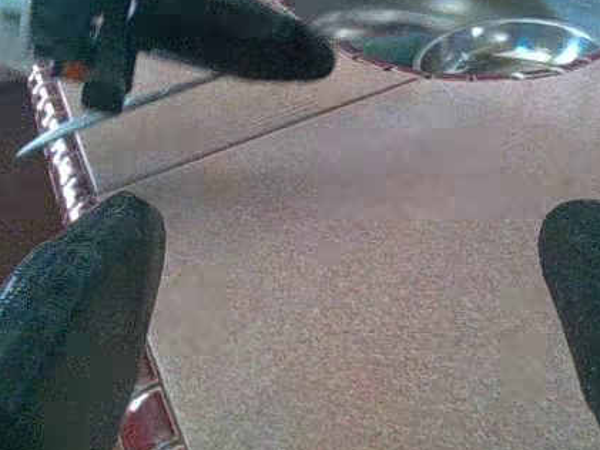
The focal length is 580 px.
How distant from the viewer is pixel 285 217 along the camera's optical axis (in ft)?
0.69

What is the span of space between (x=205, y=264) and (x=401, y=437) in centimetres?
8.7

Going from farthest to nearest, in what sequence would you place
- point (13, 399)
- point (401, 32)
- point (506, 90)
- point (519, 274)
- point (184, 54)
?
point (401, 32), point (506, 90), point (184, 54), point (519, 274), point (13, 399)

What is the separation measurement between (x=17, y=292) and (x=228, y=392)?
0.333 feet

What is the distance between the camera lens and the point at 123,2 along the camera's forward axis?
19.3cm

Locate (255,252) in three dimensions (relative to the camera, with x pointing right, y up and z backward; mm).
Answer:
(-15, -9, -199)

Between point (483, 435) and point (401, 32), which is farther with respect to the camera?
point (401, 32)

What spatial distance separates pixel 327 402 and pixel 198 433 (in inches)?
1.35

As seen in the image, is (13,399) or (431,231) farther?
(431,231)

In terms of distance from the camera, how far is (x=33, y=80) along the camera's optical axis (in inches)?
12.23

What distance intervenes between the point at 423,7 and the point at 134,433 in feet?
2.02

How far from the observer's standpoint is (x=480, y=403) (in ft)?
0.49

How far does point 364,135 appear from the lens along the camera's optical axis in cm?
24.2

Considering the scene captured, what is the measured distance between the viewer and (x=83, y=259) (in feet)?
0.24

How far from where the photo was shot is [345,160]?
0.23 metres

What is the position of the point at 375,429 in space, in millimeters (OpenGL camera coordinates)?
(19, -51, -147)

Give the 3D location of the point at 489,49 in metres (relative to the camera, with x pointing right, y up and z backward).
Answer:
(0.157, 0.145, -0.460)

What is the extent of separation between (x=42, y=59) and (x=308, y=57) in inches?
3.76

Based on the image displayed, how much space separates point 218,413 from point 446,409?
0.196 ft

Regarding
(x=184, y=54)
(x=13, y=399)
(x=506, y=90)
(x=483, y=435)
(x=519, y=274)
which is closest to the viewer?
(x=13, y=399)

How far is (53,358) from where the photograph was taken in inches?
2.47

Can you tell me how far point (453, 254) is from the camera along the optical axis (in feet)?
0.61

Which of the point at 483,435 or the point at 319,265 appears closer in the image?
the point at 483,435
